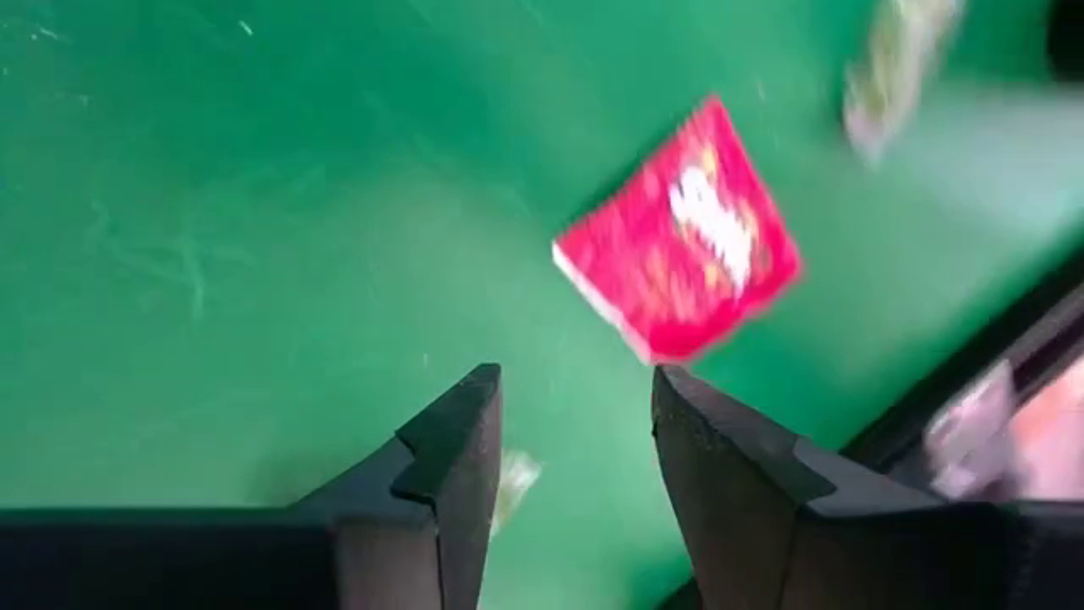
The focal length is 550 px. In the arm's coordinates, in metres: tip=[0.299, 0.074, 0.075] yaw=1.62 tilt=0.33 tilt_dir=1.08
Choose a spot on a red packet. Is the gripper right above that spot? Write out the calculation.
Red packet: pixel (680, 261)
Where the gripper would land: (501, 238)
Offset right in the picture ≈ 0.064 m
Offset up in the picture ≈ -0.016 m
Picture right, in the arm's axes = (cos(yaw), sin(yaw)) = (cos(1.62), sin(1.62)) = (-0.049, 0.999)
Picture up, in the arm's axes = (-sin(yaw), cos(yaw)) = (-0.999, -0.049)
Move = offset right × picture right + offset up × picture up = 0.064 × (-0.049, 0.999) + (-0.016) × (-0.999, -0.049) = (0.013, 0.065) m
Target = tip + move = (0.299, 0.074) + (0.013, 0.065) = (0.312, 0.139) m
Distance to move = √(0.013² + 0.065²) = 0.066 m
Lined up (within 0.02 m)? 0.066 ≥ 0.02, so no
